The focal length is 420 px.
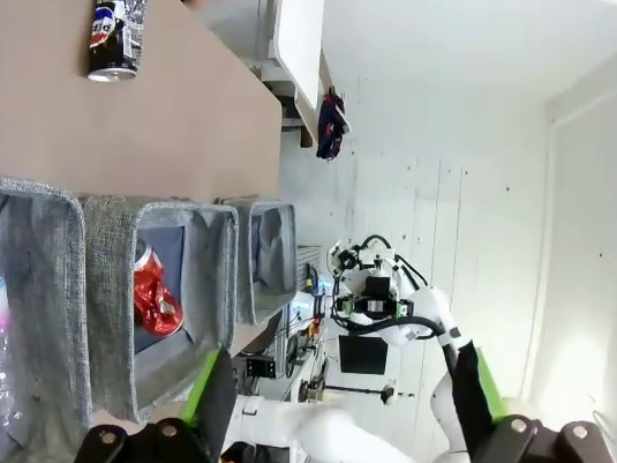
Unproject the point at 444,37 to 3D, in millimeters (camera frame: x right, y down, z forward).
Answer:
(906, -1319, 2514)

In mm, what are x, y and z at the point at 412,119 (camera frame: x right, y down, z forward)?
(928, -1014, 3595)

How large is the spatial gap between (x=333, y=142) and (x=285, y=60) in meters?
1.662

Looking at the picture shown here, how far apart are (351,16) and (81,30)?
2.496 meters

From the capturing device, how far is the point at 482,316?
11.540 feet

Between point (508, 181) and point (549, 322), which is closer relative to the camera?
point (549, 322)

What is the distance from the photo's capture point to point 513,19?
6.704 feet

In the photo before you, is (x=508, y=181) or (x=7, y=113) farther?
(x=508, y=181)

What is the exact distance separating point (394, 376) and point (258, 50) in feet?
10.664

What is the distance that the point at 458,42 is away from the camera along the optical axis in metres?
2.528

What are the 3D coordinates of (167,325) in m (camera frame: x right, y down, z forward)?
(-0.172, 0.113, 0.481)

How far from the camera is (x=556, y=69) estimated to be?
2548mm

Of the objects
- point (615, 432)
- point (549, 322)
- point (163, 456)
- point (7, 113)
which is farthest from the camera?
point (549, 322)

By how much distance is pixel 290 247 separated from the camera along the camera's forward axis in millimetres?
966

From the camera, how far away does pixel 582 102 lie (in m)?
2.595

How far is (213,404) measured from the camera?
118mm

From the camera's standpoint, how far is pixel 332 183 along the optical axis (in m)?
3.749

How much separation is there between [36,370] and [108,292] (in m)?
0.098

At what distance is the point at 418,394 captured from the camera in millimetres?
3569

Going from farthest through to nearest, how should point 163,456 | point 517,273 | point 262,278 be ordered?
point 517,273
point 262,278
point 163,456

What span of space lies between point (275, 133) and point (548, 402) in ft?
10.533

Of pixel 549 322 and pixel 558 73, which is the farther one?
pixel 549 322

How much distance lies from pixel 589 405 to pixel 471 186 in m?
2.108
